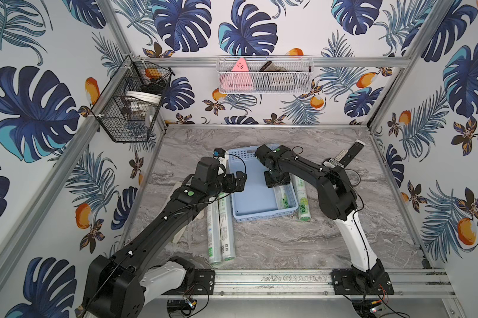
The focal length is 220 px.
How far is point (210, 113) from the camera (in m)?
1.23
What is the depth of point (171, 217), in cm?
51.1
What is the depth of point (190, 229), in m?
0.88
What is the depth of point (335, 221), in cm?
62.7
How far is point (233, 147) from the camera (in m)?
1.14
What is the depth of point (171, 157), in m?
1.10
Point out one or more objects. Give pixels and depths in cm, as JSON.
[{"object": "white container in wire basket", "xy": [147, 107], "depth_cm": 81.9}]
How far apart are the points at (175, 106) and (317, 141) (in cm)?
78.7
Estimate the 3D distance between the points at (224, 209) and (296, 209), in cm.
28.5
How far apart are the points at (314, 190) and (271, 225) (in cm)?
25.1
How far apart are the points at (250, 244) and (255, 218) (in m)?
0.10
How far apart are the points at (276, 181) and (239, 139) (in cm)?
38.8
